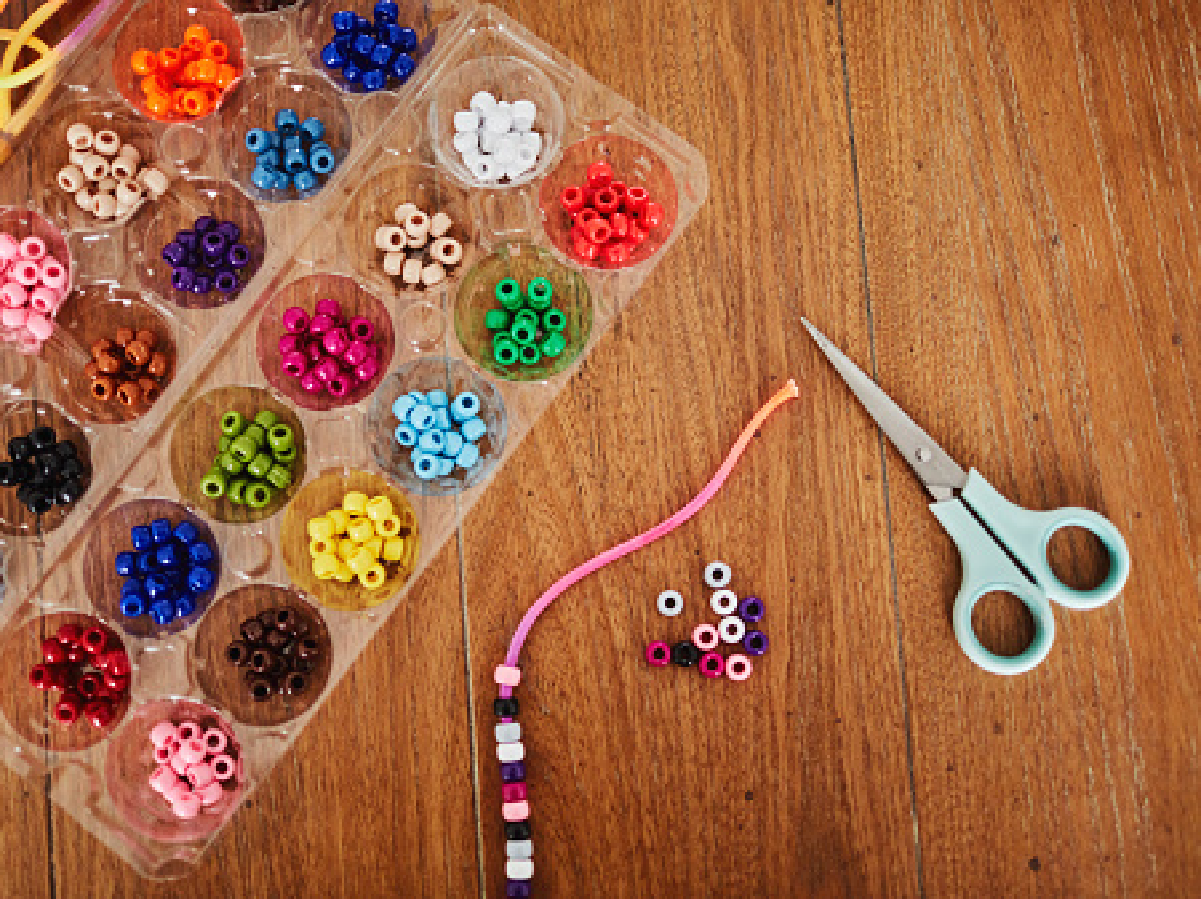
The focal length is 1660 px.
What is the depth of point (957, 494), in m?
0.498
